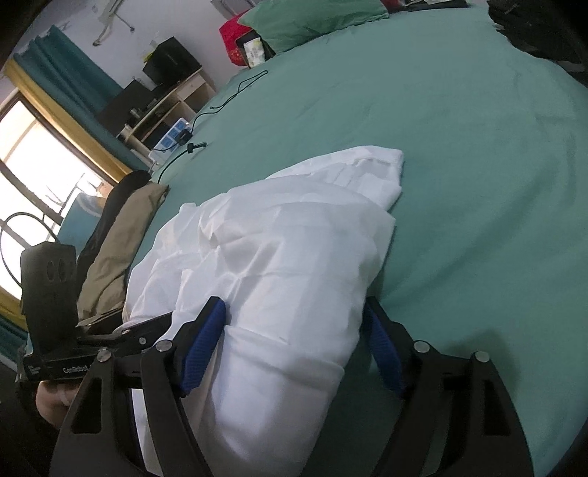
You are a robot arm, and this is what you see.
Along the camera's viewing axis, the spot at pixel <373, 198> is 5.0 in out.
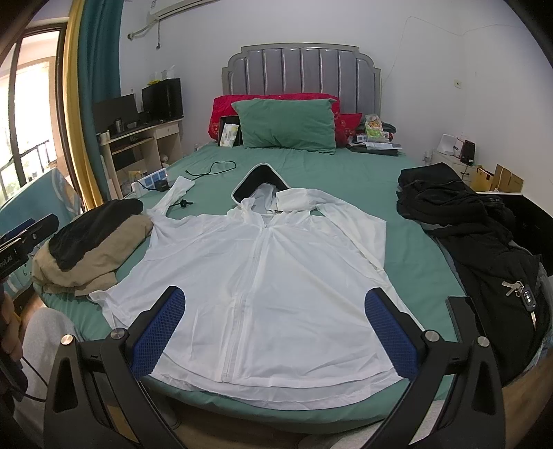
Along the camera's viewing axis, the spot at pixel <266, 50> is 54.0 in out.
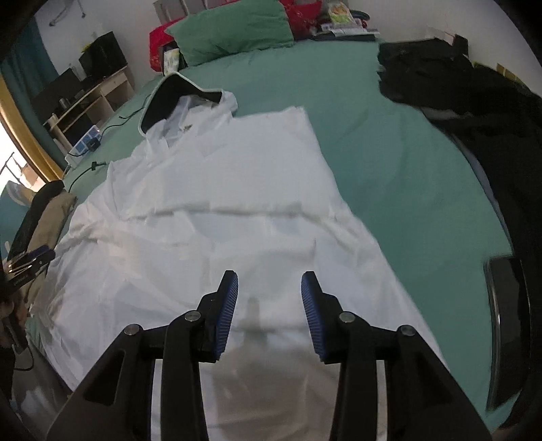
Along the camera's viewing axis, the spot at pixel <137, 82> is 52.1 in out.
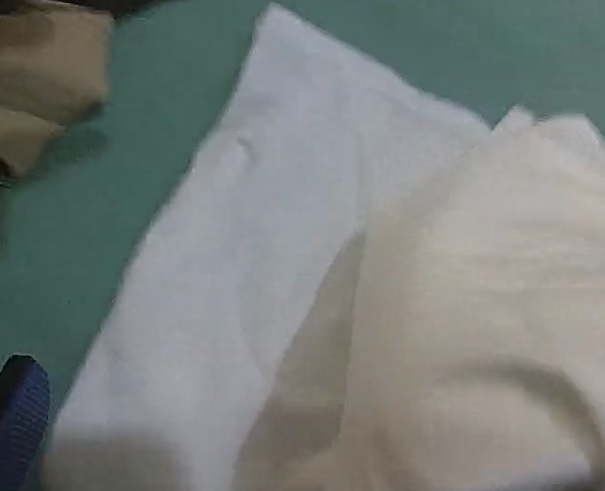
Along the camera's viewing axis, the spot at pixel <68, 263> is 6.8 in out.
